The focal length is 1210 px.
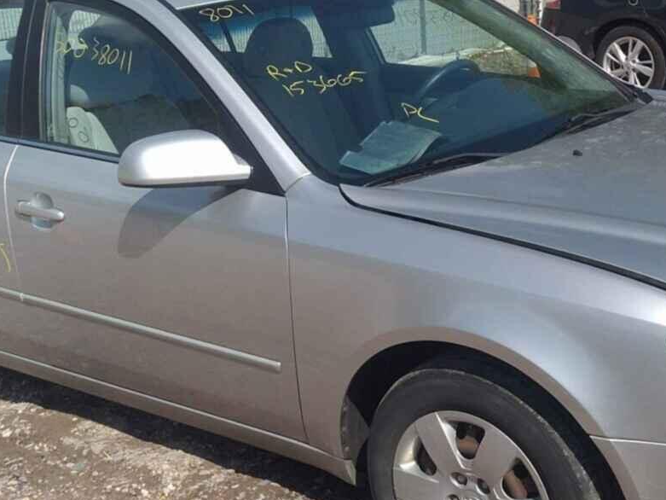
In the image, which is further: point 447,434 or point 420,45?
point 420,45

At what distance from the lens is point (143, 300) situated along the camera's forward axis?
3.72 meters

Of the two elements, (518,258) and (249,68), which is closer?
(518,258)

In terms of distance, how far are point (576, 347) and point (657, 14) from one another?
24.5ft

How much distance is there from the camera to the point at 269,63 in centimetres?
367

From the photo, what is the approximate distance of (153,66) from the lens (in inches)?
149

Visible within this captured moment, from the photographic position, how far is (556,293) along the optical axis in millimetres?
2786

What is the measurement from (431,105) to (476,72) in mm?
339

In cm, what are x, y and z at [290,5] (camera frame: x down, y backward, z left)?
(-77, -389, 13)

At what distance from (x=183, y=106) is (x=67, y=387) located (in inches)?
52.7

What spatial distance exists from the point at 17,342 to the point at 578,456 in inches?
88.5

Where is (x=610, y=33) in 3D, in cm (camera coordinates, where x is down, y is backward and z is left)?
(-182, -1003, -233)

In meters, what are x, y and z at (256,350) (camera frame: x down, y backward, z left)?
(0.28, -3.47, 0.21)

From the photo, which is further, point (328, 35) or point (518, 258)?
point (328, 35)

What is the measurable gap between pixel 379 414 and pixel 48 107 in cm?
163

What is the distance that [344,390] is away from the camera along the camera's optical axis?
10.8 ft

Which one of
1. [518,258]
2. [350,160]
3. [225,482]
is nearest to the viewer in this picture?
[518,258]

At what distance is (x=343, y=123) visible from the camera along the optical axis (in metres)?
3.56

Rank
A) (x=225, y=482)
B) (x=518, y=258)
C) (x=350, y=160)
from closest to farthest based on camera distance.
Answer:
(x=518, y=258) < (x=350, y=160) < (x=225, y=482)

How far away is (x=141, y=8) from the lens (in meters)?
3.82

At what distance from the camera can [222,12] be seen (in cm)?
380

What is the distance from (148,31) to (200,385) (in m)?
1.09

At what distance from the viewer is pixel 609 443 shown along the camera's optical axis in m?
2.73
